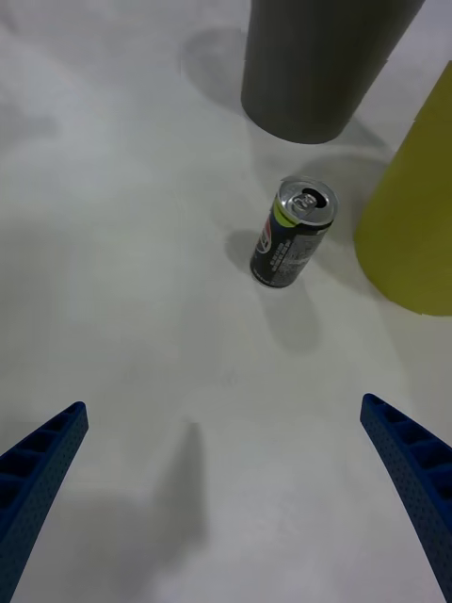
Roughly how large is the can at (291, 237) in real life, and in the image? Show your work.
Actual size ≈ 10.9 cm
Endpoints: (270, 288), (315, 182)
Apparent size = √((315 − 270)² + (288 − 182)²) = 115 px
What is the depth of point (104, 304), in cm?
33.0
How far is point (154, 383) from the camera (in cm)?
30.5
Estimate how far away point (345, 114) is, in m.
0.470
